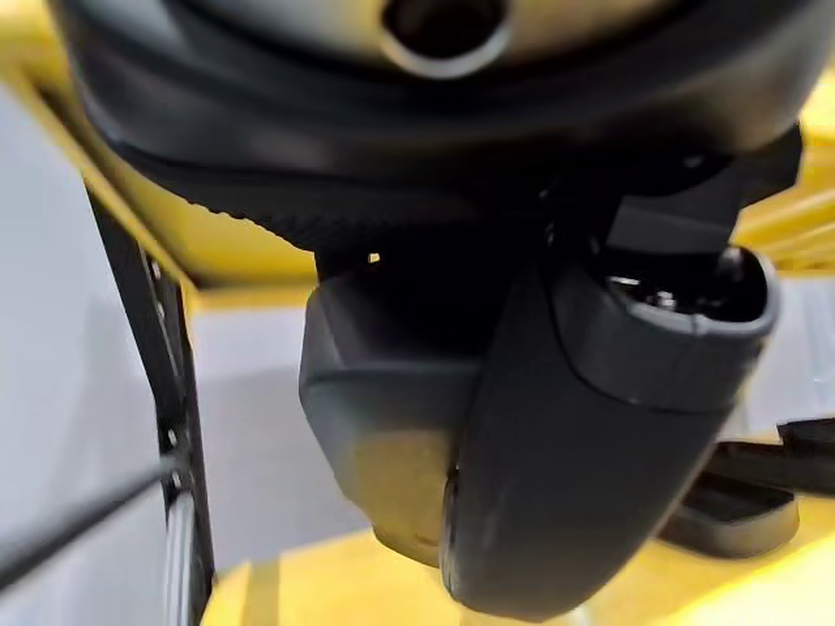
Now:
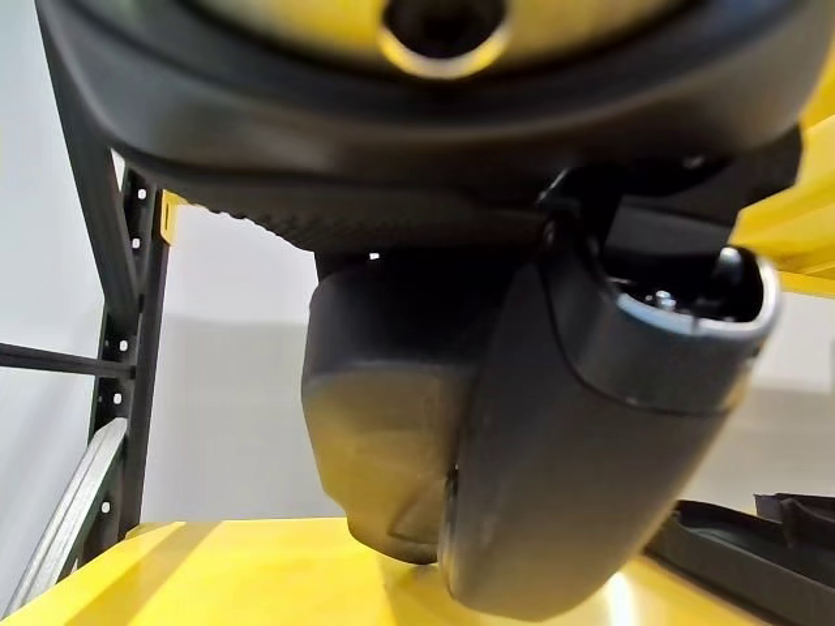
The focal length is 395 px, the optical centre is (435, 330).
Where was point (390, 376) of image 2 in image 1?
moved
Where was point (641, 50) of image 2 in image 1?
on the gripper
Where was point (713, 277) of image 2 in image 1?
on the gripper
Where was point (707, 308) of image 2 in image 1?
on the gripper
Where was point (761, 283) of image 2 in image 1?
on the gripper
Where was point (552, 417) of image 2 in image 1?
on the gripper
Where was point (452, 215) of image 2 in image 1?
on the gripper
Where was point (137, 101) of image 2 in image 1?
on the gripper
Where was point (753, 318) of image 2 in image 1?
on the gripper
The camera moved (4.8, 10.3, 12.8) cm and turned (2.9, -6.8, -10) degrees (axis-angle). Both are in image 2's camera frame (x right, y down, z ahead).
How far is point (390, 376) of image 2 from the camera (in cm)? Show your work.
Match in image 1: it moved, so can't triangulate
Estimated depth ≈ 7.8 cm
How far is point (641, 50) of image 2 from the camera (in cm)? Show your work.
Match in image 1: it moves with the camera, so can't triangulate
Estimated depth ≈ 4.5 cm
